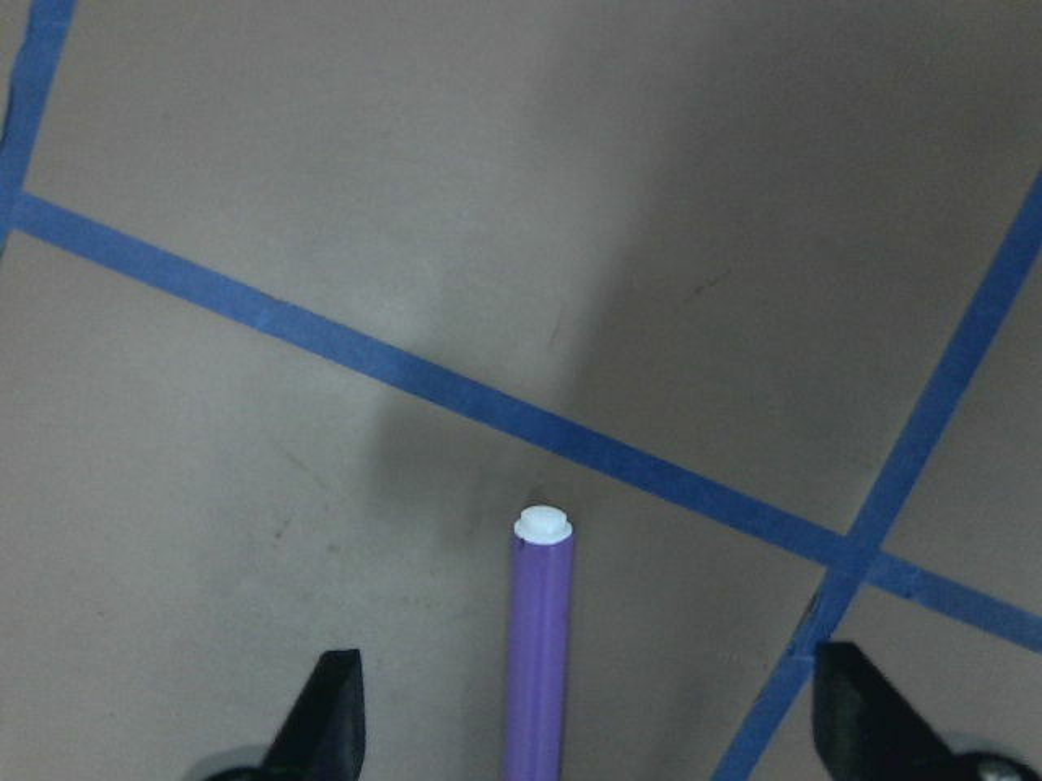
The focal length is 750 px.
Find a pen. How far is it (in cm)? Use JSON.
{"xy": [538, 653], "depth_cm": 20.5}
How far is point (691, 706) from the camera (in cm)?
21.9
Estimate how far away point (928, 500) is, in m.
0.205
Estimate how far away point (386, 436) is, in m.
0.203
